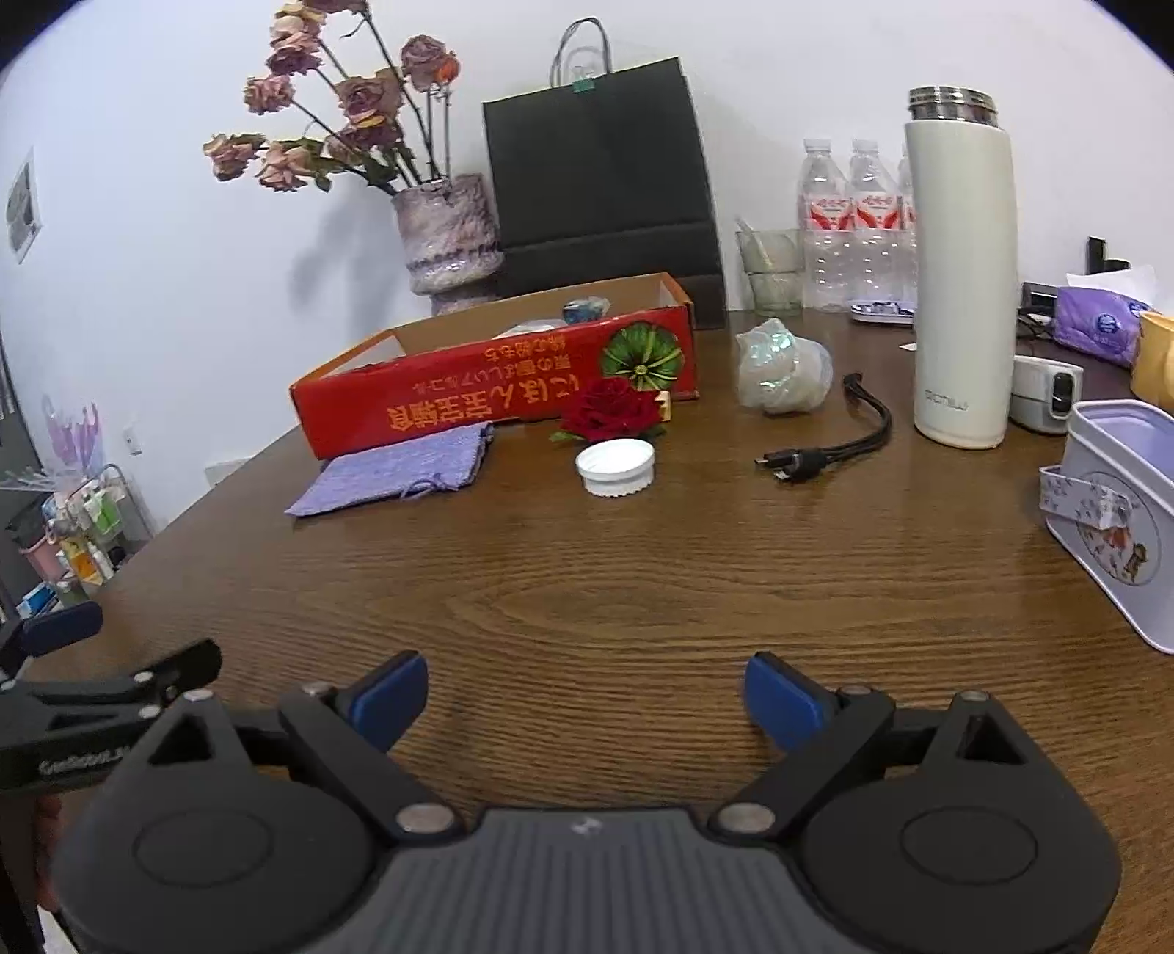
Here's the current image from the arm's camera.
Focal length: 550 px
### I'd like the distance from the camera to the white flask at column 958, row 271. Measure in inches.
8.6 inches

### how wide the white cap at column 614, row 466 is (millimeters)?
41 millimeters

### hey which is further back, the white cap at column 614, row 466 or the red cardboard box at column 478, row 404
the red cardboard box

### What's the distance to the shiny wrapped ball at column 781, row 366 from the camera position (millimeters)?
316 millimeters

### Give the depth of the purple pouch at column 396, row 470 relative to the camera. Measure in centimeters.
36.6 centimeters

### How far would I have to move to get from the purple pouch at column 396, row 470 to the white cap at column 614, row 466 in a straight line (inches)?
6.7 inches

